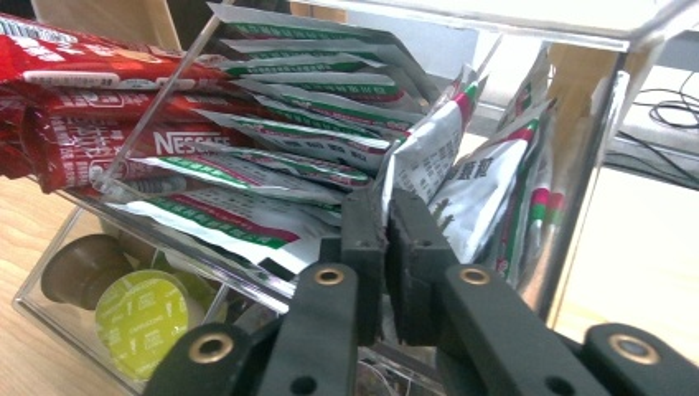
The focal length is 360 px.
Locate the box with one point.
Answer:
(577,190)

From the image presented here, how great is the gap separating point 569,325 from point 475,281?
28.9 cm

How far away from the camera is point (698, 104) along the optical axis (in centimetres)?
171.1

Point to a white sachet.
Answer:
(429,155)

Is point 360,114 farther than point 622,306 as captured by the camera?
No

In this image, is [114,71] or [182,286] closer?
[114,71]

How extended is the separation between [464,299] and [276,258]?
0.050m

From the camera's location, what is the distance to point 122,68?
0.112 meters

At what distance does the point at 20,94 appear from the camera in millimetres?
102

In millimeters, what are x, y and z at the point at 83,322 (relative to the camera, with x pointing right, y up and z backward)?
(-162, -76, -217)

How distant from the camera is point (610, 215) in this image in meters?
0.377

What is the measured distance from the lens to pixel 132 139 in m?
0.120

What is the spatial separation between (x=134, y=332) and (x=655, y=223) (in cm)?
47.3

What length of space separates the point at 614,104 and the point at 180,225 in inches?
4.80

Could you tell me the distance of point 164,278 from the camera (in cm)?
21.7

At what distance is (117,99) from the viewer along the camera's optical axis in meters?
0.114

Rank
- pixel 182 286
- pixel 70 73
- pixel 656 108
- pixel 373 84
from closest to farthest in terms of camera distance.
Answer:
1. pixel 70 73
2. pixel 373 84
3. pixel 182 286
4. pixel 656 108

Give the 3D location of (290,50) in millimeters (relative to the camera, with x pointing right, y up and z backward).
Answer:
(-21, 52, -127)

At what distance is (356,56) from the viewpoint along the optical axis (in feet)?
0.391
